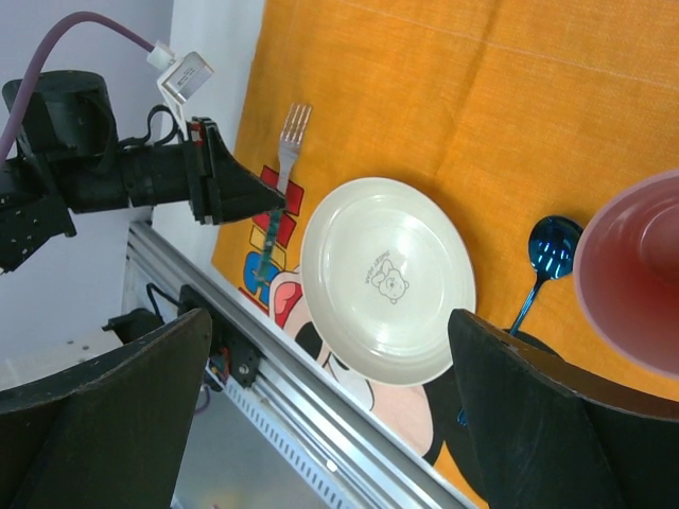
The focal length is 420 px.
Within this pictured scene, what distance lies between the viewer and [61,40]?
0.571m

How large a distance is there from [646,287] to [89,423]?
278 millimetres

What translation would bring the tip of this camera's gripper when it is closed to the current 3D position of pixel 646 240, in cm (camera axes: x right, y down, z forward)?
(20.3, -3.2, 11.8)

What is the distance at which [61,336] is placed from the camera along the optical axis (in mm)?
779

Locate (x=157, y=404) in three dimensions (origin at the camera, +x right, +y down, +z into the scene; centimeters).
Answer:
(-4.5, 3.6, 10.2)

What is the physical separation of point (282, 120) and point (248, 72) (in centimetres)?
8.6

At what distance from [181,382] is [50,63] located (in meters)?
0.657

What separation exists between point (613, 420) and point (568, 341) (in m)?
0.282

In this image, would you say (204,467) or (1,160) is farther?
(204,467)

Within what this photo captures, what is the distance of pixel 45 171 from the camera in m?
0.326

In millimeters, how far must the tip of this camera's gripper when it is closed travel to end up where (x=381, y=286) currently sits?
268

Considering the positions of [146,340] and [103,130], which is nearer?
[146,340]

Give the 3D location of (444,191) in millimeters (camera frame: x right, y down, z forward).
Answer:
(89, -57, 356)

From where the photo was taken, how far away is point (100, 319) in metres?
0.823

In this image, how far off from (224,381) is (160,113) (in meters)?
0.434

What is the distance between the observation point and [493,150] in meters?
0.325

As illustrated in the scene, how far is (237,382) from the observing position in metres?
0.610

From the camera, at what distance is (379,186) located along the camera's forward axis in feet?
1.228

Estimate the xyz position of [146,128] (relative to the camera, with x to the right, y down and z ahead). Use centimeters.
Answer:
(-33.0, -22.2, 70.7)

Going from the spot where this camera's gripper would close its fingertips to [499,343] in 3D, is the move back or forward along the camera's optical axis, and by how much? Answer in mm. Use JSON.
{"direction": "back", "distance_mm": 41}

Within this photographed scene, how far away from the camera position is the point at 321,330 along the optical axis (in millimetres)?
451

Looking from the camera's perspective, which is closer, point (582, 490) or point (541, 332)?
point (582, 490)

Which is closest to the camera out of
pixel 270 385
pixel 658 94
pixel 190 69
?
pixel 658 94

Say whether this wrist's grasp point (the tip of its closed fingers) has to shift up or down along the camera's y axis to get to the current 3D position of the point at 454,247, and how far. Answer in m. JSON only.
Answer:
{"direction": "up", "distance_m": 0.029}

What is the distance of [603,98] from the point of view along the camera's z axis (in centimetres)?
27.4

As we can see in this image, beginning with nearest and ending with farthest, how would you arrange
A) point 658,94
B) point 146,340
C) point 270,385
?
1. point 146,340
2. point 658,94
3. point 270,385

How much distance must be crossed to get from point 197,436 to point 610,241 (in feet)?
2.290
